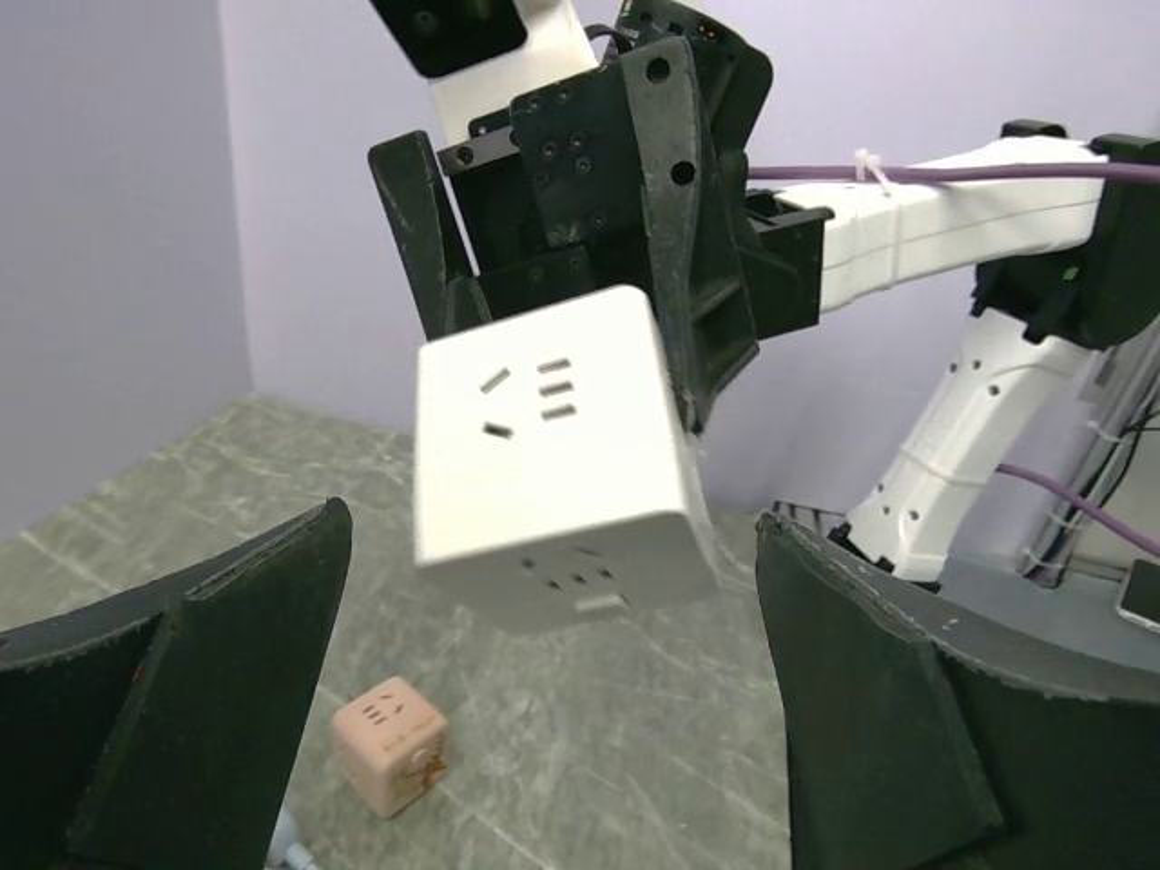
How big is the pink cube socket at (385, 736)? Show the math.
True size ≈ 7.6 cm
Edge pixels: (357, 700), (426, 789)
Size in the image = √((426 - 357)² + (789 - 700)²) = 113 px
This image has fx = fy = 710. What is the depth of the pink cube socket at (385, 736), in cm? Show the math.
Distance from the camera = focal length · true size / size in the image = 710 · 7.6 / 113 = 47.8 cm
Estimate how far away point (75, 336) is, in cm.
67.0
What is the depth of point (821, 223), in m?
0.34
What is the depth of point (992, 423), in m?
0.46
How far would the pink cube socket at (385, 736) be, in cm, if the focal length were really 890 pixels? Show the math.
Distance from the camera = focal length · true size / size in the image = 890 · 7.6 / 113 = 59.9 cm
